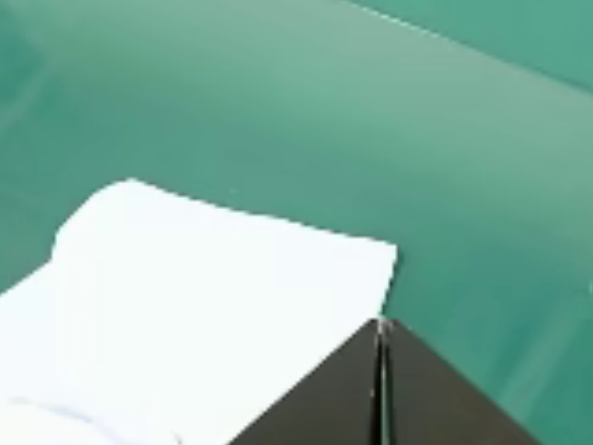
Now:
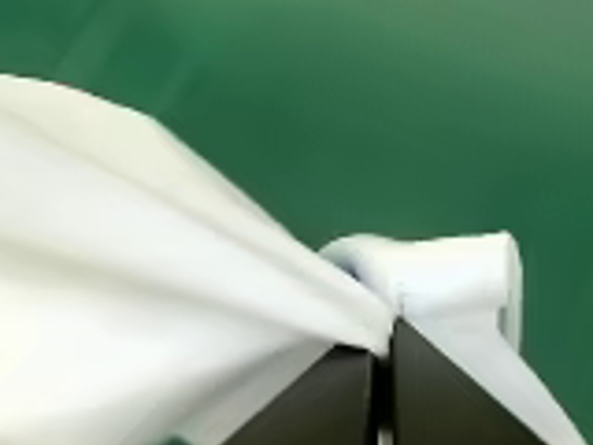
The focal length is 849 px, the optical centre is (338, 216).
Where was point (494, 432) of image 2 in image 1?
on the gripper
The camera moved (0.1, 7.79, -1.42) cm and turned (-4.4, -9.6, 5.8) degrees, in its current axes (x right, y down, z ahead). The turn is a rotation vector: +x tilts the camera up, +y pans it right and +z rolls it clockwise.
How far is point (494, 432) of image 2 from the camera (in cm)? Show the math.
Same point in image 1: it moves with the camera, so can't triangulate
Depth by eye ≈ 11.9 cm
